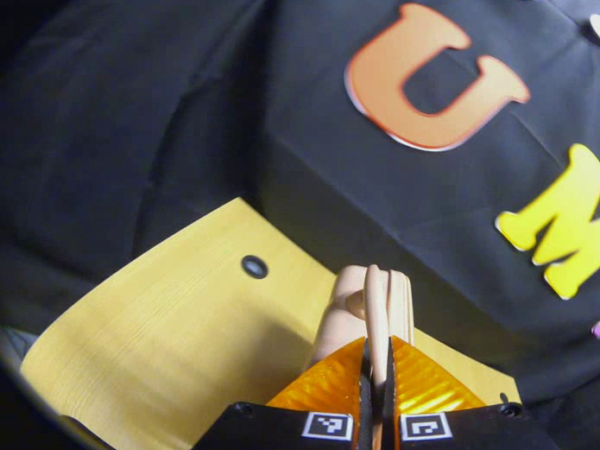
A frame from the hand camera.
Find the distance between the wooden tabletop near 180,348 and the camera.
27.9 centimeters.
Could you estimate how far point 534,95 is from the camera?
29.8 centimeters.
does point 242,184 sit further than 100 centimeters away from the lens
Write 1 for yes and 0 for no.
0
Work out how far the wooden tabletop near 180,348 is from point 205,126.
44.1 centimeters.
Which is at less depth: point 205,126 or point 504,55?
Point 504,55.
